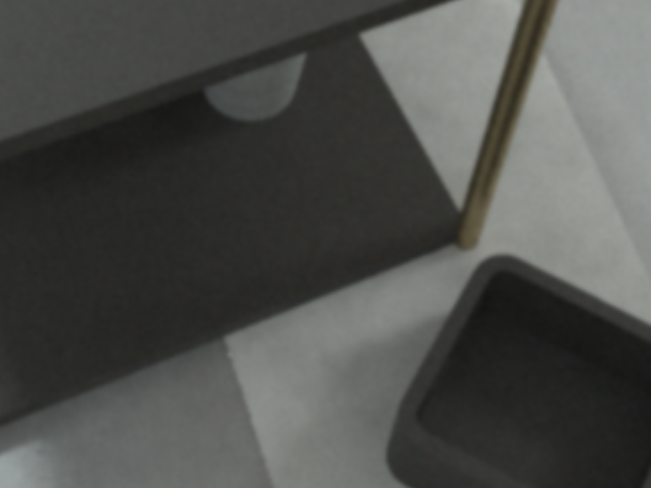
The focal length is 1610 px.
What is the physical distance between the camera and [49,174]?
0.76m

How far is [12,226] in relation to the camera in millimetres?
748

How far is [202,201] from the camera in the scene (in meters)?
0.76

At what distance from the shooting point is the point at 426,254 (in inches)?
30.21

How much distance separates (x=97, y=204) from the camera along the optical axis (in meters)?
0.76

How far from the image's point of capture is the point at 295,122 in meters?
0.78

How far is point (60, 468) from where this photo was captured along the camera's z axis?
71.1cm

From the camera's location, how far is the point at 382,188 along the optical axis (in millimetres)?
770

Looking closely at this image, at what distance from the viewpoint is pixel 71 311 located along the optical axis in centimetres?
73.1
